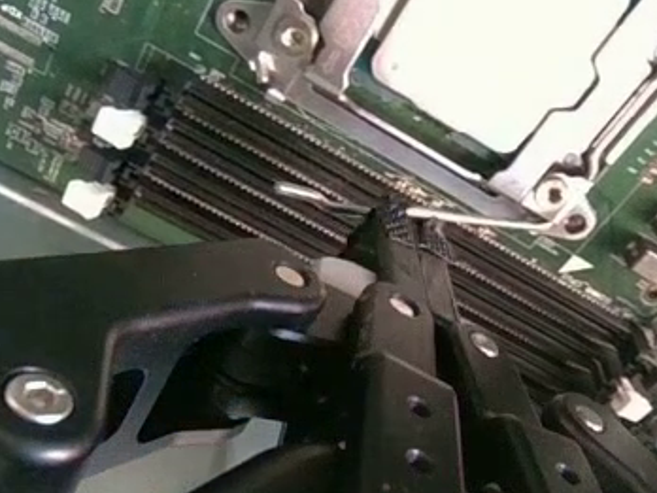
What's the camera's distance to the cpu locking lever near x=489, y=223? Answer: 0.187 metres.
What is the depth value of the cpu cover near x=650, y=34? Answer: 0.156 metres.
Could you work out the distance between the cpu locking lever near x=489, y=223 and the point at x=155, y=408? Answer: 0.110 metres.
What's the distance to the point at x=36, y=163 from the camera position? Answer: 0.190 metres.
Can you tell how far the point at x=155, y=408 is from the camera? Answer: 0.102 metres.
Please tell me the depth of the point at x=4, y=437 as seen from the camera. Answer: 0.064 metres.
Could you check if the point at x=244, y=140 is closer to the camera than 0.1 metres? Answer: No.
What's the distance to the point at x=70, y=284 from the camera position? Answer: 0.086 metres.
